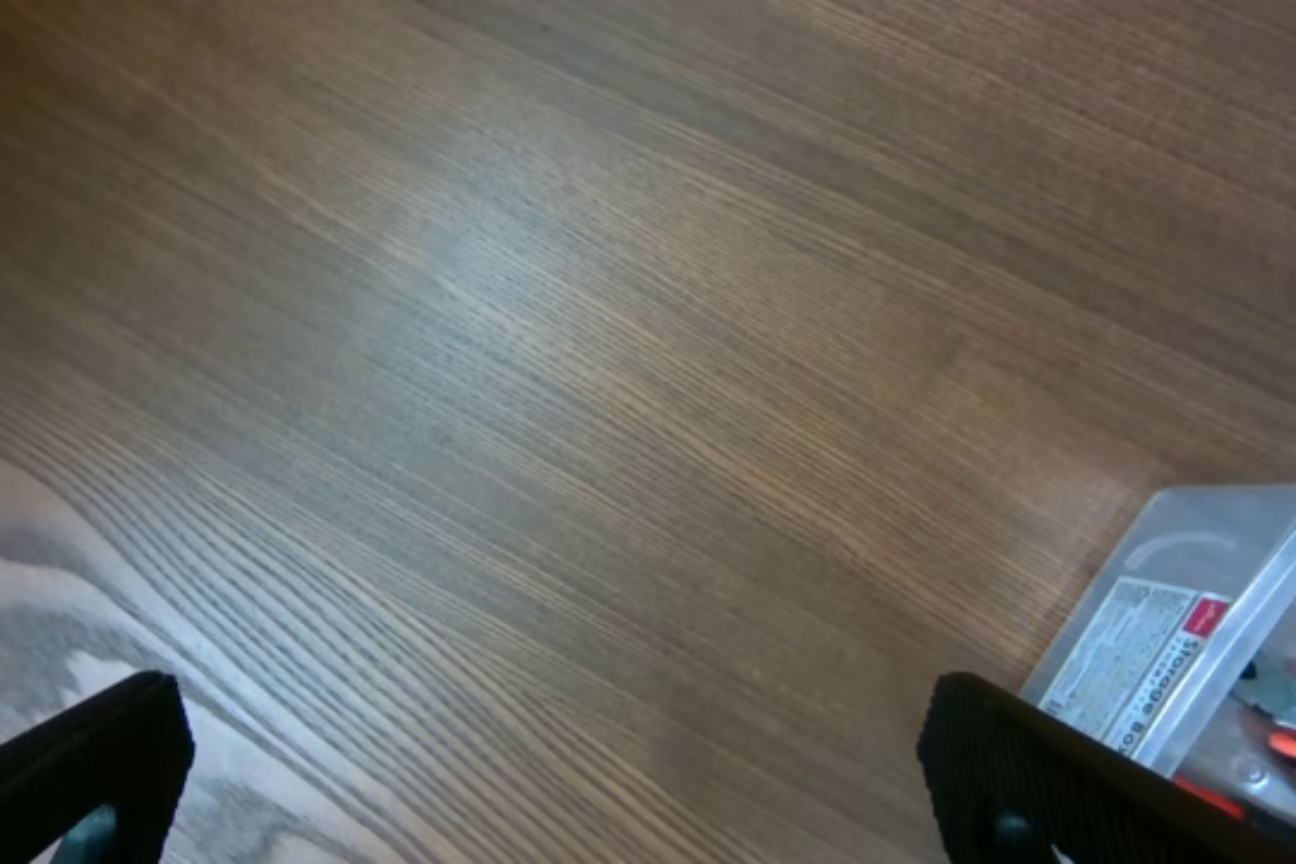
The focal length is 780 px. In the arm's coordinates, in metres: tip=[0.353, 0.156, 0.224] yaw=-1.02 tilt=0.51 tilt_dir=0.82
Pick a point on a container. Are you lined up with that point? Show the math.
Container: at (1210, 589)
Spot straight below the gripper: (640, 533)
Gap right in the image ≈ 0.173 m
Gap up in the image ≈ -0.005 m
Image right, in the arm's axes = (cos(yaw), sin(yaw)) = (cos(-1.02), sin(-1.02)) = (0.523, -0.852)
Image up, in the arm's axes = (-sin(yaw), cos(yaw)) = (0.852, 0.523)
Move = gap right * image right + gap up * image up = 0.173 * (0.523, -0.852) + (-0.005) * (0.852, 0.523) = (0.086, -0.150) m
New position = tip + move = (0.353, 0.156) + (0.086, -0.150) = (0.439, 0.006) m
Length of the move = sqrt(0.086^2 + (-0.150)^2) = 0.173 m
Lined up (within 0.02 m)? 0.173 >= 0.02, so no
